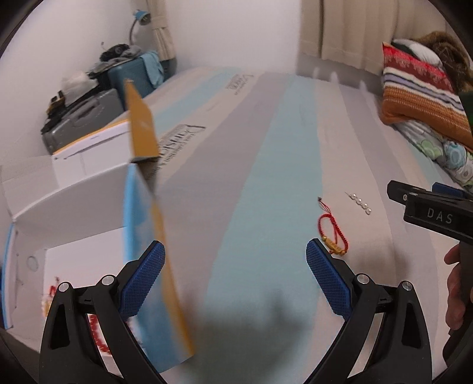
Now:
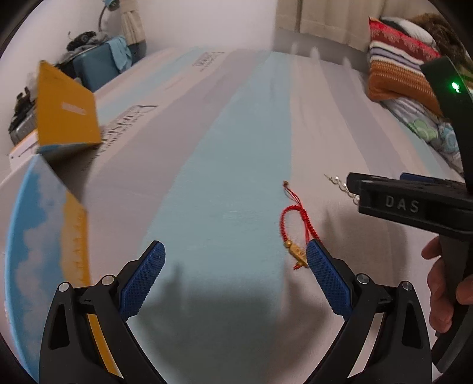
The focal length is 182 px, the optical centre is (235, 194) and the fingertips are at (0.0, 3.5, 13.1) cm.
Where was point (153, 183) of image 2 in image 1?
[222, 195]
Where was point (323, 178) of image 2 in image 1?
[345, 195]
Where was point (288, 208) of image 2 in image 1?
[323, 215]
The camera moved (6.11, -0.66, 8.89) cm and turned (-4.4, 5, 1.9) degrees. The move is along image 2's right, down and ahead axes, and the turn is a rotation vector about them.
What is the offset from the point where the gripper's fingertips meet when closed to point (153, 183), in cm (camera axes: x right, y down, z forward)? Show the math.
Same point in image 1: (222, 195)
Lens distortion: too large to triangulate
Estimated depth ≈ 23.1 cm
Right of the camera ≈ -11.1 cm
Down from the camera ≈ -1.5 cm
From the fingertips = (right, down, depth) - fingertips = (-11.1, -1.5, 23.1) - (0.0, 3.5, 13.1) = (-11.1, -5.0, 10.0) cm
Would the fingertips close on that exact spot? no
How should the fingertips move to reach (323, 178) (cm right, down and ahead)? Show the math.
Same point in image 1: (345, 195)
Lens distortion: too large to triangulate
Estimated depth ≈ 24.0 cm
Right of the camera ≈ 12.7 cm
Down from the camera ≈ -2.3 cm
From the fingertips = (right, down, depth) - fingertips = (12.7, -2.3, 24.0) - (0.0, 3.5, 13.1) = (12.7, -5.8, 10.9) cm
Would the fingertips close on that exact spot? no
